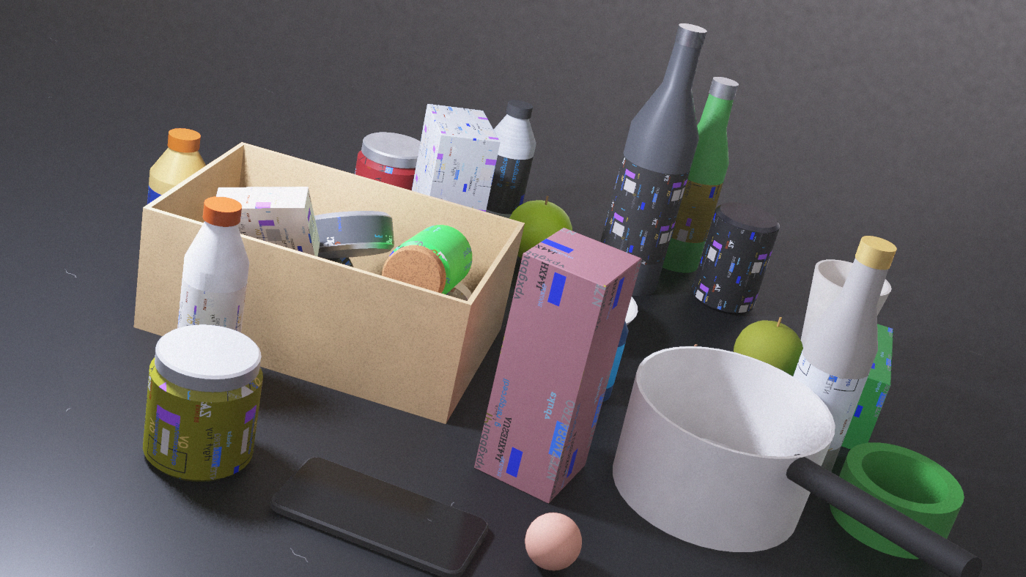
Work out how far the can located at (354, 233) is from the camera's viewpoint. I'd say 113.8 cm.
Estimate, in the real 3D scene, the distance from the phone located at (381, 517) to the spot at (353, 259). Roughly 39.2 cm in a straight line.
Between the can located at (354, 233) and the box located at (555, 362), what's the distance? Just about 26.8 cm.
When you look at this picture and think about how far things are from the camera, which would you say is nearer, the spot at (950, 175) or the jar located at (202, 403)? The closer one is the jar located at (202, 403).
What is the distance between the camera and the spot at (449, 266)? Looks like 111.4 cm.
